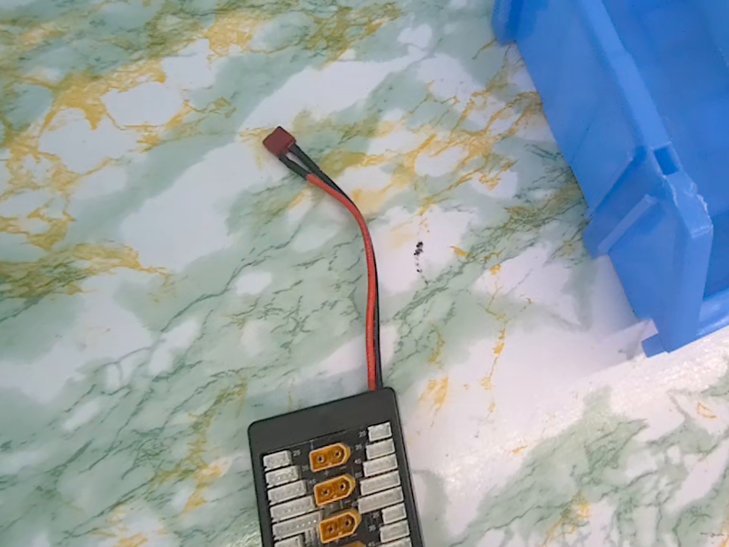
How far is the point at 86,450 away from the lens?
319 mm

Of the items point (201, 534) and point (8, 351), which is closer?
point (201, 534)

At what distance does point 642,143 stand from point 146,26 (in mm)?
286

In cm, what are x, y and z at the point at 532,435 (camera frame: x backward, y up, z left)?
(-30.1, -7.9, -9.0)

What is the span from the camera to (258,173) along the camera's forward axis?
344 mm

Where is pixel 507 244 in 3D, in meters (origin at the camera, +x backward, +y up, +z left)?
(-0.325, 0.016, -0.083)

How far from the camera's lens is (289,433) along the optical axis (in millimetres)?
294

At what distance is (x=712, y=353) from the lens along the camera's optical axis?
0.989 feet

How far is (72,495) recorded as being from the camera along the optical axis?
0.315m

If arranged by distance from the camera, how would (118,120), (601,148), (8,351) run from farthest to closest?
(118,120), (8,351), (601,148)

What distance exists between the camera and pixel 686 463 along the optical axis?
0.290m

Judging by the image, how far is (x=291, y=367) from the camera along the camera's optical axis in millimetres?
319

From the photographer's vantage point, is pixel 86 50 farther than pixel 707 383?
Yes

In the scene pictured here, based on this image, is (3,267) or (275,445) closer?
(275,445)

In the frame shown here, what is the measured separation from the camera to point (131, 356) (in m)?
0.327

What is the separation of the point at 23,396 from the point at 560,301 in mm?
266

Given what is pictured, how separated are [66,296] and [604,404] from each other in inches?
10.94

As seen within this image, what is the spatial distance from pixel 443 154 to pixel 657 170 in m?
0.146

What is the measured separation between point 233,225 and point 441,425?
0.148m

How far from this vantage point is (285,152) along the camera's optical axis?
34.0 cm

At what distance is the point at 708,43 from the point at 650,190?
19.0 cm

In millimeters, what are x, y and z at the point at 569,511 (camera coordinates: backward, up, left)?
(-291, -114, -106)

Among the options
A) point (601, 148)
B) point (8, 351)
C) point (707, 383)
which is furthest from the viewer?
point (8, 351)
